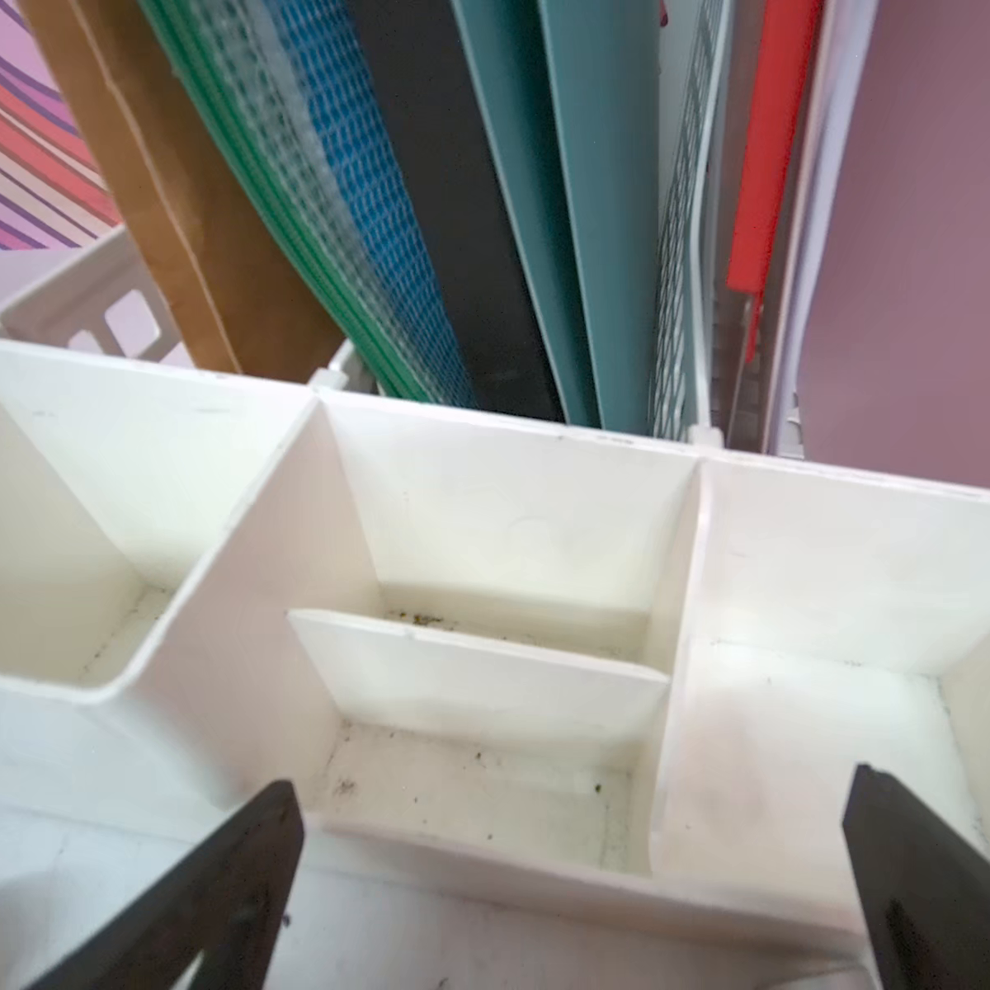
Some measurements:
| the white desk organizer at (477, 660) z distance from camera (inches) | 5 |
